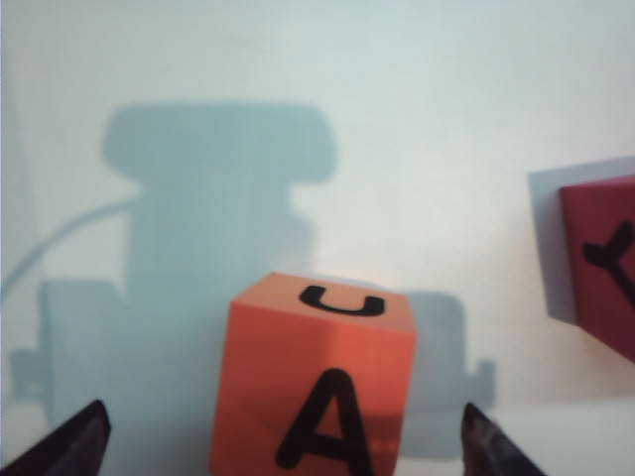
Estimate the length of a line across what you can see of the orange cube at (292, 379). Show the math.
Real size ≈ 5.1 cm
Endpoints: (221, 370), (406, 395)
Apparent size = √((406 − 221)² + (395 − 370)²) = 187 px
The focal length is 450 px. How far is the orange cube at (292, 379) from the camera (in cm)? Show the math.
Depth = focal length × real size ÷ apparent size = 450 × 5.1 ÷ 187 = 12.3 cm
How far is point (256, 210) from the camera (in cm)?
17.3
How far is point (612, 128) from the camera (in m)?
0.16
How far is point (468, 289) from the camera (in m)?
0.17
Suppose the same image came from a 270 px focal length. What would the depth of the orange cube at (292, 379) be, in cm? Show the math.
Depth = focal length × real size ÷ apparent size = 270 × 5.1 ÷ 187 = 7.4 cm
